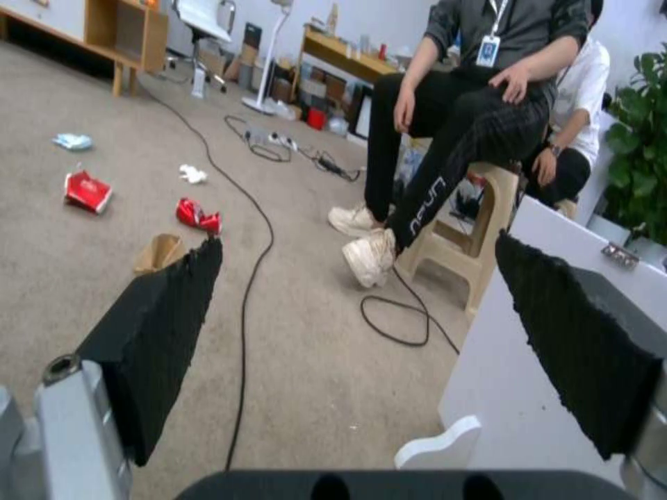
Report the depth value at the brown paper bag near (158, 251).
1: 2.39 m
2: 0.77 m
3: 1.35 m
2
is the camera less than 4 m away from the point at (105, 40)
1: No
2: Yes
2
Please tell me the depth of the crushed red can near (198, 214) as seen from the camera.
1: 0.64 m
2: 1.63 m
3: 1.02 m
3
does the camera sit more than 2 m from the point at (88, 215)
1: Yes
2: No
2
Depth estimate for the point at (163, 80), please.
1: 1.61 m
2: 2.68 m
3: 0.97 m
2
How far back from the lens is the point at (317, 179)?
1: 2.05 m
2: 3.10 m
1
